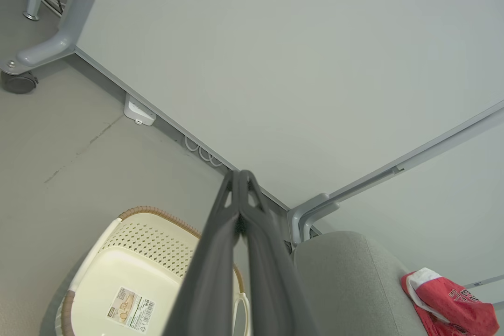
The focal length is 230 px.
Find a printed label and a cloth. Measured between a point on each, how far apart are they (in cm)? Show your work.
Printed label: pixel (131, 309), depth ≈ 42.4 cm
Cloth: pixel (454, 315), depth ≈ 44.8 cm
Gap across the image ≈ 65.4 cm
Depth gap = 44.8 − 42.4 = 2.4 cm
Straight-line distance = √(gap across the image² + depth gap²) = √(65.4² + 2.4²) = 65.4 cm
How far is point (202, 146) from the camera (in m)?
0.778
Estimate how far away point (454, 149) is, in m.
0.709
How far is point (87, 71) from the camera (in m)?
0.683
